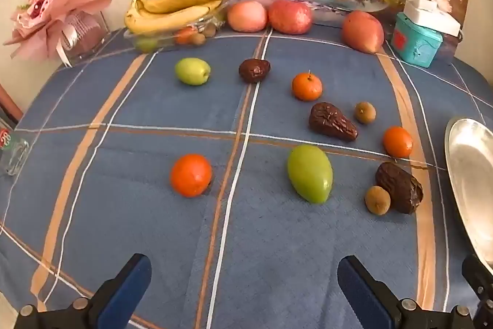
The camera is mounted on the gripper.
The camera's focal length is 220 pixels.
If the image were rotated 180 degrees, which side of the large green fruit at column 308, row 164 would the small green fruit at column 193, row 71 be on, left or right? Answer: right
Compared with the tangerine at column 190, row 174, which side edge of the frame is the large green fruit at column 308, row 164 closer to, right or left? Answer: right
